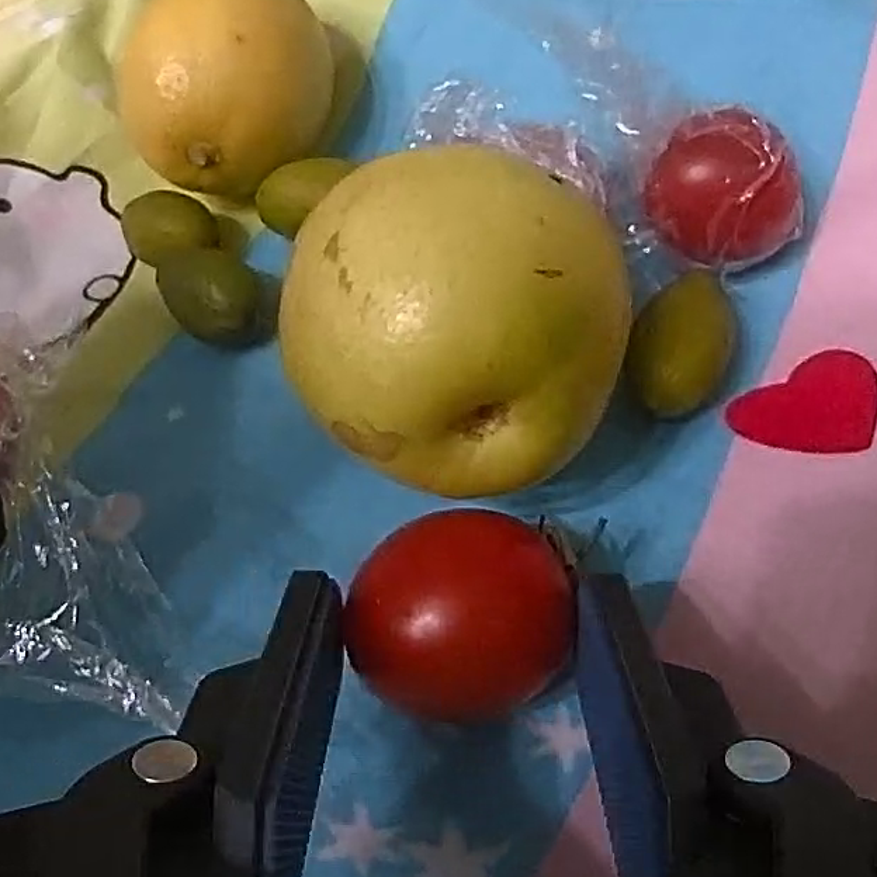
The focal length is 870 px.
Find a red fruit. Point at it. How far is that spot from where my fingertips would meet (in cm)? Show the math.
Where the fingertips would meet: at (464, 614), depth ~ 12.9 cm
Red fruit: at (460, 609), depth ~ 11.2 cm
Forward = object depth - fingertip depth = 11.2 - 12.9 = -1.7 cm
Right of the fingertips ~ -0.1 cm
Down from the fingertips ~ -0.6 cm
Total distance = sqrt(forward**2 + right**2 + down**2) = sqrt((-1.7)**2 + (-0.1)**2 + (-0.6)**2) = 1.8 cm
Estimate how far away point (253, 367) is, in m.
0.178
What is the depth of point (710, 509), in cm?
14.2
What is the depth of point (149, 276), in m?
0.202
